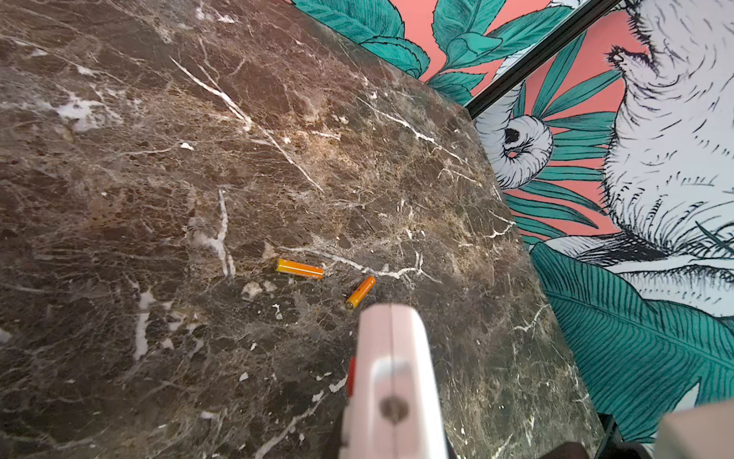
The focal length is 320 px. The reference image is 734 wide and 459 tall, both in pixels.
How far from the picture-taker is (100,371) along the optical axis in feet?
0.60

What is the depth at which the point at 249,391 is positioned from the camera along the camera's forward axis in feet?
0.73

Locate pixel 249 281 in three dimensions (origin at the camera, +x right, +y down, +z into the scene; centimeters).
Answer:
(-9.2, 3.9, 25.7)

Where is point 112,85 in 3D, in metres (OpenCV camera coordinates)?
(-0.190, -0.100, 0.255)

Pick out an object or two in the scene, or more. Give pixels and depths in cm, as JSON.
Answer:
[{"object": "marble table", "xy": [137, 163], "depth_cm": 24.2}]

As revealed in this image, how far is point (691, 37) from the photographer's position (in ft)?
1.81

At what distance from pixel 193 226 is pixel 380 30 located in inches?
19.64

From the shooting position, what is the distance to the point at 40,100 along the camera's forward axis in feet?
0.72

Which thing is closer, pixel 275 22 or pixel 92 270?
pixel 92 270

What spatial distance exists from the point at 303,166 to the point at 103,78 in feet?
0.54

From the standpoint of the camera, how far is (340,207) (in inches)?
14.05

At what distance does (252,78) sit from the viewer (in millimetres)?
353

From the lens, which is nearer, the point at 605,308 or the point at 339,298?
the point at 339,298

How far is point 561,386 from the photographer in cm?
52.4

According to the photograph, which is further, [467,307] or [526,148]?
[526,148]

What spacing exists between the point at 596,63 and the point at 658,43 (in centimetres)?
10.1

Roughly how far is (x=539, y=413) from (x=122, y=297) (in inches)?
20.40

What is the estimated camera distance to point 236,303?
244mm
